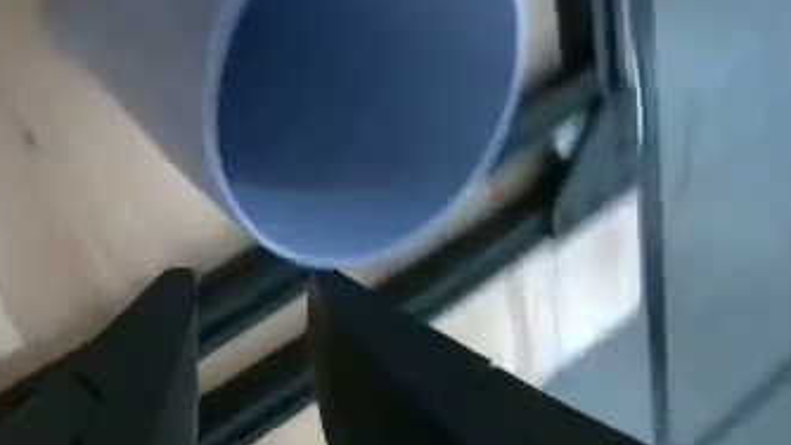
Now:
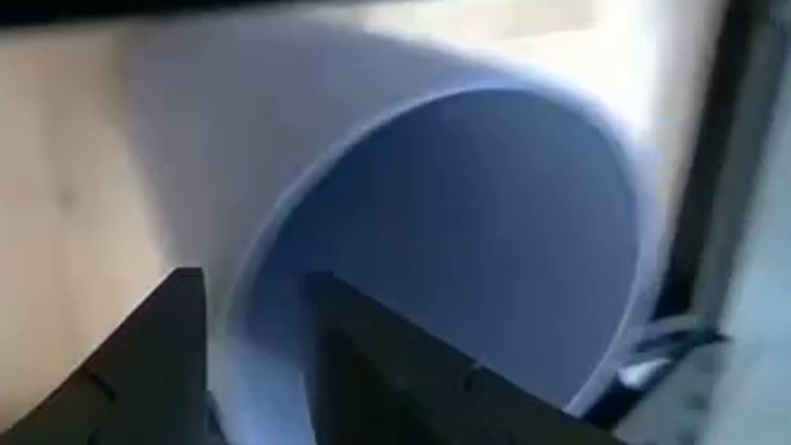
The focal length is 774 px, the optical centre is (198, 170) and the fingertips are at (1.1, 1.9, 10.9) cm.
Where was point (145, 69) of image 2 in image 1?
out of view
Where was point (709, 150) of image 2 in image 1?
out of view
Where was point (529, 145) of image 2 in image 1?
out of view
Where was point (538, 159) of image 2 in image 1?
out of view
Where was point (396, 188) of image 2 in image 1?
[303, 24]
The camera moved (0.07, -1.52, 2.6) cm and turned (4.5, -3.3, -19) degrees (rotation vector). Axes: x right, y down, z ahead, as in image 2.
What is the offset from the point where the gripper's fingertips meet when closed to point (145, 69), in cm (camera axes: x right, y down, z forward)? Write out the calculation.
Match in image 1: out of view, so can't triangulate
Depth: about 21.7 cm
Right of the camera = (x - centre x) * depth / focal length = (145 - 198) * 21.7 / 774 = -1.5 cm
Down from the camera = (y - centre y) * depth / focal length = (69 - 170) * 21.7 / 774 = -2.8 cm
From the fingertips = (right, down, depth) - fingertips = (-1.5, -2.8, 21.7) - (1.1, 1.9, 10.9) = (-2.6, -4.7, 10.8) cm
Between the fingers? no
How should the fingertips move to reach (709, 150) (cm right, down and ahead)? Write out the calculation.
Match in image 1: out of view, so can't triangulate
Depth: about 29.2 cm
Right of the camera: about 19.5 cm
Down from the camera: about -0.8 cm
From the fingertips = (right, down, depth) - fingertips = (19.5, -0.8, 29.2) - (1.1, 1.9, 10.9) = (18.4, -2.7, 18.3) cm
Between the fingers? no
